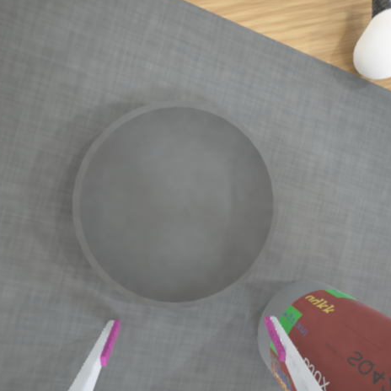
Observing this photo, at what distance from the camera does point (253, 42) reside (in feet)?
0.471

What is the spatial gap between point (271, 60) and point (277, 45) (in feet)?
0.034

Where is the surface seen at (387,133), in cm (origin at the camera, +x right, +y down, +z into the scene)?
(12.8, -4.1, 16.6)

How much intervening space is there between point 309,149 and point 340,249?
6.9cm

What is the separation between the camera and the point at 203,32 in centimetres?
13.7

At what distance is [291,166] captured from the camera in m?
0.152

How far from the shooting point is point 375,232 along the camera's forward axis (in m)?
0.167

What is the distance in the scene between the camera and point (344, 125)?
15.9cm

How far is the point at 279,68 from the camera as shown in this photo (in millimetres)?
148

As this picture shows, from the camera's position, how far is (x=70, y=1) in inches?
4.81

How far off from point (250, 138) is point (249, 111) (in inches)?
1.15

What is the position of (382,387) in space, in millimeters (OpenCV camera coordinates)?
(63, 64, 84)

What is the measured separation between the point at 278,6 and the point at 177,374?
0.731 ft

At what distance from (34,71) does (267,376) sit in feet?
0.707

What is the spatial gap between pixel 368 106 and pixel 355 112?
11mm

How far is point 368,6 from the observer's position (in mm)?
160

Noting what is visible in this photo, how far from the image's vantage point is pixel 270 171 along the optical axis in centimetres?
12.7

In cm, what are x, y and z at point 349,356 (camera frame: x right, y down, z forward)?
(6.1, 6.3, 9.9)
